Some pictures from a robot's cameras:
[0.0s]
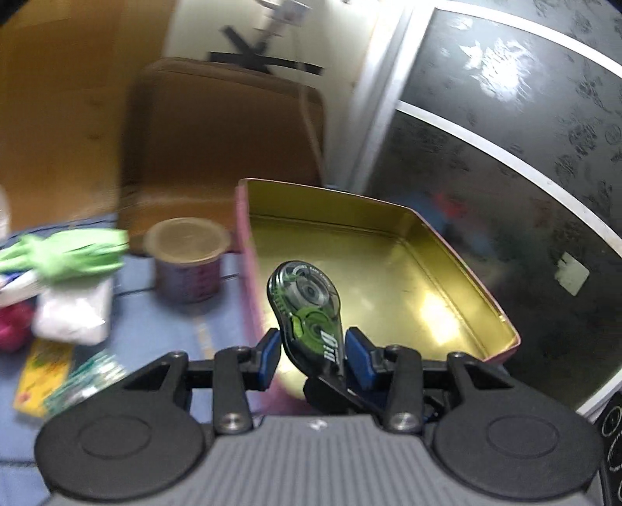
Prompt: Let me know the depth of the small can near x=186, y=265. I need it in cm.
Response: 24.6 cm.

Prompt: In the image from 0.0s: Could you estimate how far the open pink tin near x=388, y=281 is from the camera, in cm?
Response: 41.5 cm.

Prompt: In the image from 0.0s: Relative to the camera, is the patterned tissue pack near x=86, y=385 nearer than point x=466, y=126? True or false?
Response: True.

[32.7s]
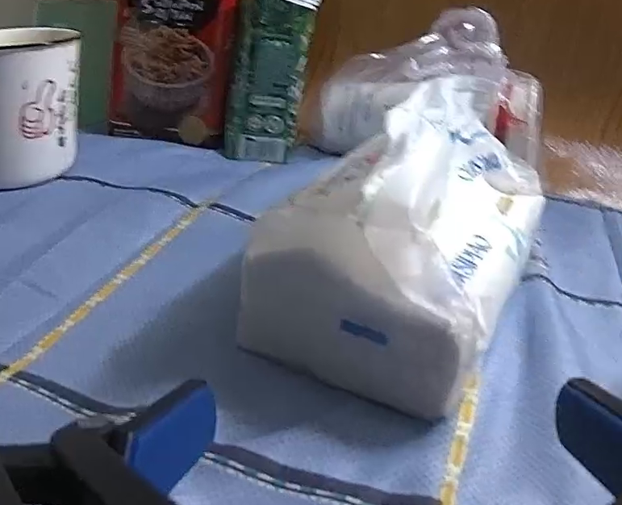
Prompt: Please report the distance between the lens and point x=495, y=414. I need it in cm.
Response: 19.9 cm.

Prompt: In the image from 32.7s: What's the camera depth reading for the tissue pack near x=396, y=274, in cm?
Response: 18.3 cm.

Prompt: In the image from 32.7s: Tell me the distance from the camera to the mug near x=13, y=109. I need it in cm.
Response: 30.4 cm.

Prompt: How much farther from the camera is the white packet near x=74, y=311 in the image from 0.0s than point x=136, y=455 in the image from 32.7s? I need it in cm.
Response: 7.3 cm.

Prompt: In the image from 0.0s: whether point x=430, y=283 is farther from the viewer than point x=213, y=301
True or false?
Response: True.

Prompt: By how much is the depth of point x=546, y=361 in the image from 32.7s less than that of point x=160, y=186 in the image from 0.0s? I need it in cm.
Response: 17.0 cm.

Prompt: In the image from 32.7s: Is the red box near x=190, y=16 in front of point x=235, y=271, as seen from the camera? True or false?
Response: False.

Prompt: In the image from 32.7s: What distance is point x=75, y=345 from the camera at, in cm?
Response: 21.0 cm.

